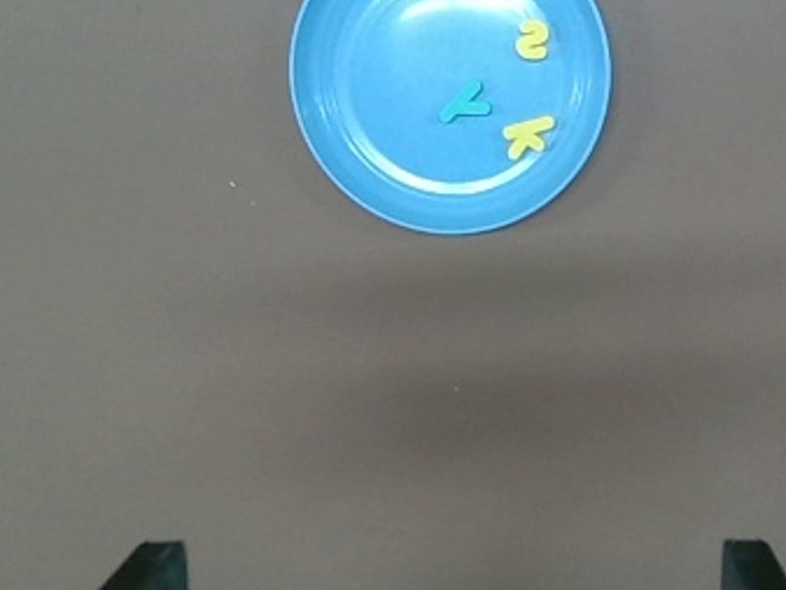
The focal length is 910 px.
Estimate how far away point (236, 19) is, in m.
0.574
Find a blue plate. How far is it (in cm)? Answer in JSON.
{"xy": [393, 115], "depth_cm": 57.5}
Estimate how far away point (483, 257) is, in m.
0.598
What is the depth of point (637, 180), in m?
0.586
